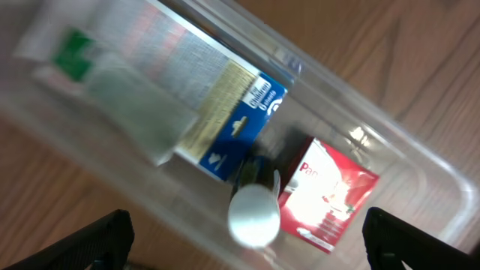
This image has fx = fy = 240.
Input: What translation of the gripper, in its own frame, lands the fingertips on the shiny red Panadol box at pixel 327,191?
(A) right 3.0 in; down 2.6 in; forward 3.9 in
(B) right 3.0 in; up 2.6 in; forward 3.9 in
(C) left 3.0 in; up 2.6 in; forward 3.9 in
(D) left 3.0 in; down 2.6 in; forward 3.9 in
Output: (A)
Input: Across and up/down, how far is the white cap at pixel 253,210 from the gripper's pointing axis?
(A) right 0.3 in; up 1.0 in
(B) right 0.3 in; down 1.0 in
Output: (B)
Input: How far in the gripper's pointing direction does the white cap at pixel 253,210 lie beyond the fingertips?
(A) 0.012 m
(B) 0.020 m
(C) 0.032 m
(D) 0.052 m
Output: (C)
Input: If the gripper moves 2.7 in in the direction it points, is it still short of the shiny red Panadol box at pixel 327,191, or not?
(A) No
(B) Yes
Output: (B)
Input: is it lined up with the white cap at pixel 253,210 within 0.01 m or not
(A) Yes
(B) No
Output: (B)
